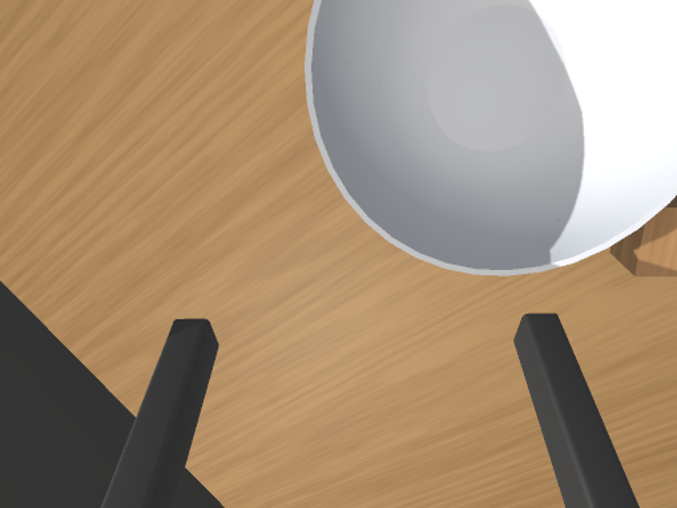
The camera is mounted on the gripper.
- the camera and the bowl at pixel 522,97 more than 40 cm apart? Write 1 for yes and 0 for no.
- 0
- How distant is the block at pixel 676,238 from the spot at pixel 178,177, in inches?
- 11.3 in
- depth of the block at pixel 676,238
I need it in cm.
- 20.9 cm
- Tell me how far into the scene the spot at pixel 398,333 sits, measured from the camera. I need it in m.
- 0.301 m
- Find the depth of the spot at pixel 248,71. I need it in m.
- 0.263 m
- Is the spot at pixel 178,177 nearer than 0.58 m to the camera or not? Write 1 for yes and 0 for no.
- 1
